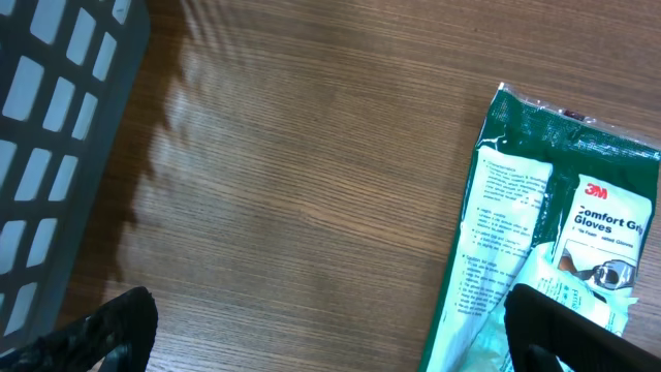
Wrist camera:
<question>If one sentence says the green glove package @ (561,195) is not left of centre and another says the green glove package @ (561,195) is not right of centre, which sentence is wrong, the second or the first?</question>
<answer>the second</answer>
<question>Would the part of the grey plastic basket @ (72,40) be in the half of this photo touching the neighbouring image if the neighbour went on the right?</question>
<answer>no</answer>
